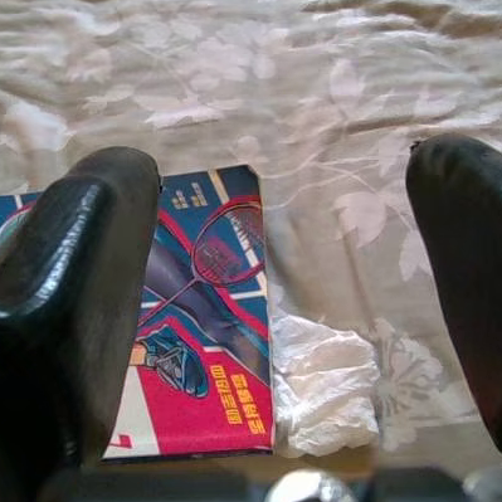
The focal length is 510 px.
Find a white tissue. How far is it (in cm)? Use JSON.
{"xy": [323, 366], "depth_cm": 22.7}
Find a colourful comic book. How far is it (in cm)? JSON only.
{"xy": [195, 398], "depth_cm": 21.9}
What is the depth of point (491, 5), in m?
0.37
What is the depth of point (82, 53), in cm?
36.0
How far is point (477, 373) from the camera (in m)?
0.08
